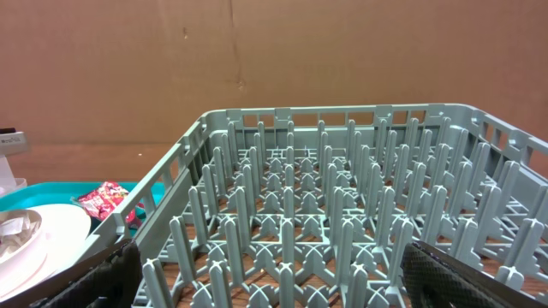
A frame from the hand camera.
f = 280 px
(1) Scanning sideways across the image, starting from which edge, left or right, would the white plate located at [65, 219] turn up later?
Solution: right
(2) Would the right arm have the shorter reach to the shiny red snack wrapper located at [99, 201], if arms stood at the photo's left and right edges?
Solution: no
